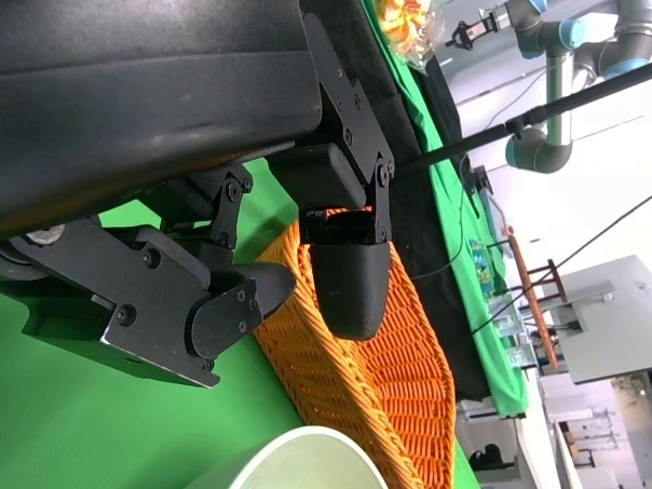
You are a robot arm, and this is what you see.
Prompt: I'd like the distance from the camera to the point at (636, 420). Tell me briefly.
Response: Relative to the camera, the point at (636, 420) sits at a depth of 6157 millimeters.

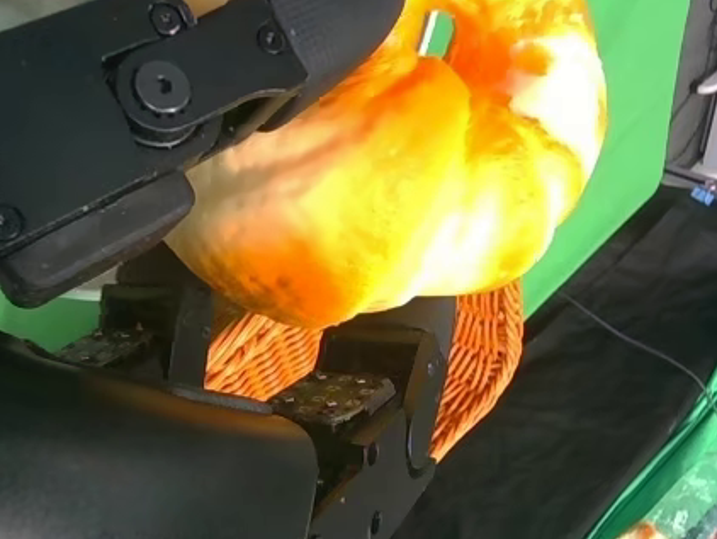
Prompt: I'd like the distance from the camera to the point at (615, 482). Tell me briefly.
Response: Relative to the camera, the point at (615, 482) sits at a depth of 796 millimeters.

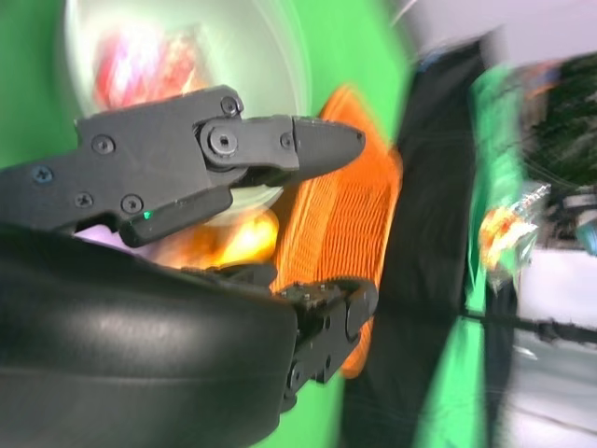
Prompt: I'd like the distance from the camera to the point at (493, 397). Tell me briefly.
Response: Relative to the camera, the point at (493, 397) sits at a depth of 945 millimeters.

